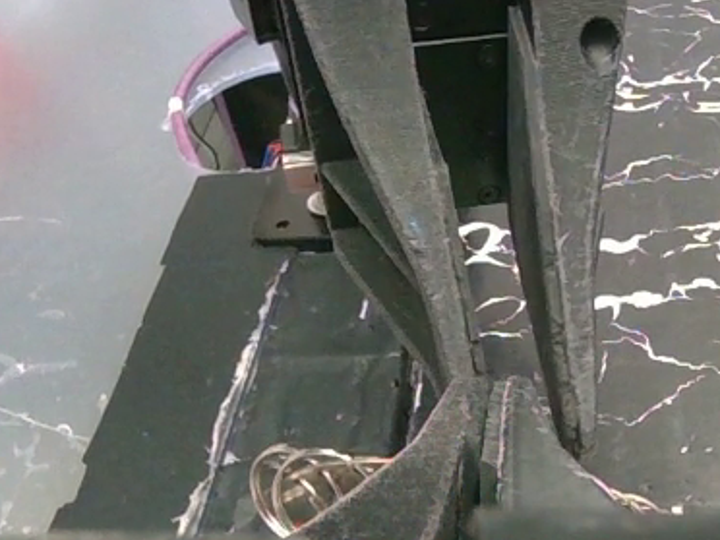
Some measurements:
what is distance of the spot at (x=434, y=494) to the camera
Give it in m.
0.089 m
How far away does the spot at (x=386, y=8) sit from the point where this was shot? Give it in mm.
151 mm
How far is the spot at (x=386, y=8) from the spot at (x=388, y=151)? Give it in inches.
1.0 in
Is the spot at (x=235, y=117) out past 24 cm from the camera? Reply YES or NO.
YES
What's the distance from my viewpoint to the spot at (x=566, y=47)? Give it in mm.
153 mm
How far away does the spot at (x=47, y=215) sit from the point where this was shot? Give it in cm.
47.0 cm
